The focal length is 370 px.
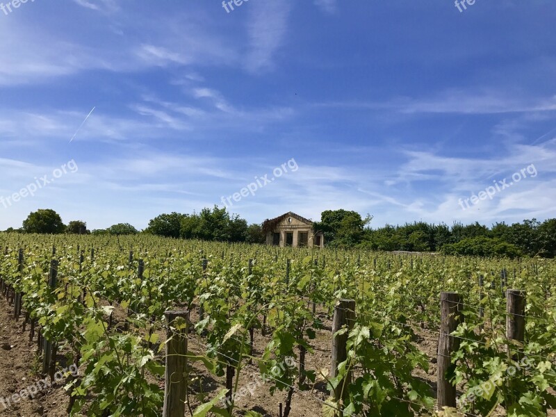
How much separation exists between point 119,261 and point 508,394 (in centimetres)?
776

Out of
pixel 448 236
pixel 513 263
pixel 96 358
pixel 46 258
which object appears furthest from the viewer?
pixel 448 236

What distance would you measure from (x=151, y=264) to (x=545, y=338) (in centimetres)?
614

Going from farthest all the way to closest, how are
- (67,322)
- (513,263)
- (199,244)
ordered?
(199,244) → (513,263) → (67,322)

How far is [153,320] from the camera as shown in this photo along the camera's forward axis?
6.20 metres

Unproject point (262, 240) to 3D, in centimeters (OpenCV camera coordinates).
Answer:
(-166, 335, 3962)

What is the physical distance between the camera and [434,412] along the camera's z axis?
5.37 ft

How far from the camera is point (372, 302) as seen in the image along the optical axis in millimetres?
4891

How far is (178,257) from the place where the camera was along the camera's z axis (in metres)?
9.96

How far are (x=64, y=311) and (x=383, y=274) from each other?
240 inches

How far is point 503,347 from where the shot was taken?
388cm

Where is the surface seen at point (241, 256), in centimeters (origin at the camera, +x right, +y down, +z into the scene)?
(-120, 159, 1230)

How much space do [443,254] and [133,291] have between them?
22855 millimetres

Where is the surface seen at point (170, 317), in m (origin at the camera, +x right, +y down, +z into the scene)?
(-0.62, 0.63, 2.16)

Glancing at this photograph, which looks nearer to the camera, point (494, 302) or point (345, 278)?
point (494, 302)

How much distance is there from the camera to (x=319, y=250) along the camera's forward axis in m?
25.2

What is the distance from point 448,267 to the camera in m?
10.7

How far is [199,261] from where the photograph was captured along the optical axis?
9.82 m

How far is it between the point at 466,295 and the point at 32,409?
6285 millimetres

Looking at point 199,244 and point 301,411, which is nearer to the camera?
point 301,411

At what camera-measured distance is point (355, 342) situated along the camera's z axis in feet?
7.59

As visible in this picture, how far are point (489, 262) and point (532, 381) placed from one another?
15150mm
